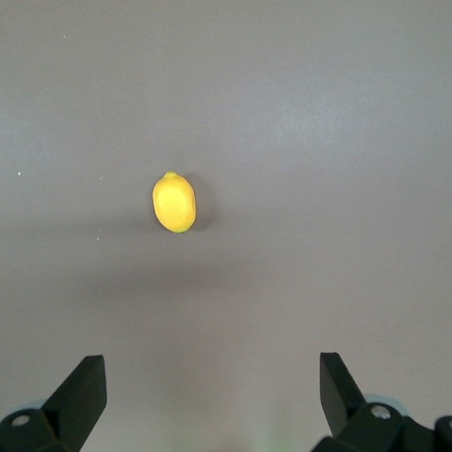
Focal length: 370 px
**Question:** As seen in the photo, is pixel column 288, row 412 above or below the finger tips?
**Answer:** Below

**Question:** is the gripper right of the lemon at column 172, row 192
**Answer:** Yes

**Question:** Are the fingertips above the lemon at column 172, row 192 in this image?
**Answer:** No

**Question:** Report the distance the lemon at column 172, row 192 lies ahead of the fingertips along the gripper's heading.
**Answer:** 36.6cm

